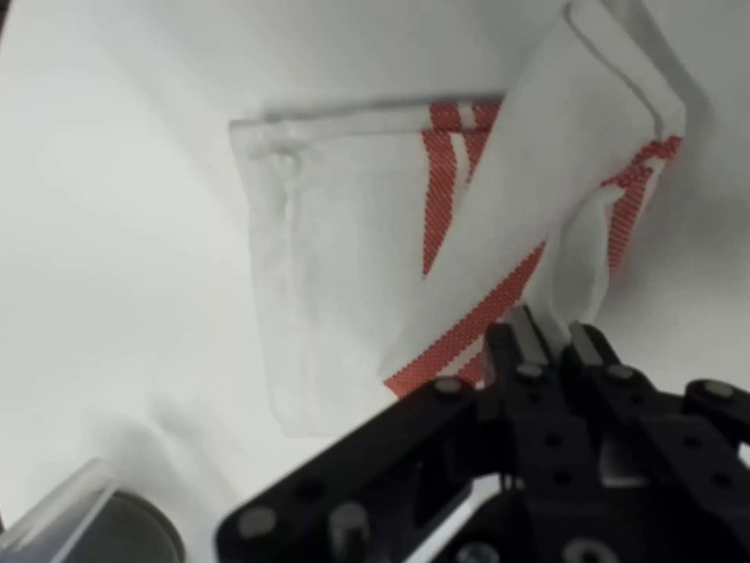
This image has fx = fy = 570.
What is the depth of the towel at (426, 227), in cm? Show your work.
Real size ≈ 16.9 cm
Edges: (255, 289), (681, 136)
Size in pixels = √((681 - 255)² + (289 - 136)²) = 453 px
Depth = focal length × real size / size in pixels = 570 × 16.9 / 453 = 21.3 cm
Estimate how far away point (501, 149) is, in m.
0.19
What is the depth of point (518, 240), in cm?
19.5
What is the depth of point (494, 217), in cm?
19.5
